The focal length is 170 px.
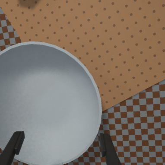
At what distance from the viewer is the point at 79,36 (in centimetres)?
22.0

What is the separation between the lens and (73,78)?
0.221m

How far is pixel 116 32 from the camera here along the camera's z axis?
0.213 m

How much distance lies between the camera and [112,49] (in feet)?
0.714

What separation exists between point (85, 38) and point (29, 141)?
0.536ft

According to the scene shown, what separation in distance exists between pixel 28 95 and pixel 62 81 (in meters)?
0.055

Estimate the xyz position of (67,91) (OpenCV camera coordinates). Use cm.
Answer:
(-2.1, 1.3, 23.2)

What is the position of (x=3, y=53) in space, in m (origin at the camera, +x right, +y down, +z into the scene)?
(-0.096, -0.035, 0.203)

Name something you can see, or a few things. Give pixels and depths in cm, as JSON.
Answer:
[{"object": "bowl", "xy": [40, 102], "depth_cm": 24.1}]

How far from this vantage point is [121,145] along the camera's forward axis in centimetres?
24.1

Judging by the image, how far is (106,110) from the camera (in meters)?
0.235

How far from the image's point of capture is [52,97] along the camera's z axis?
0.237 metres

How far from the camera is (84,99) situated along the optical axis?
0.222 metres
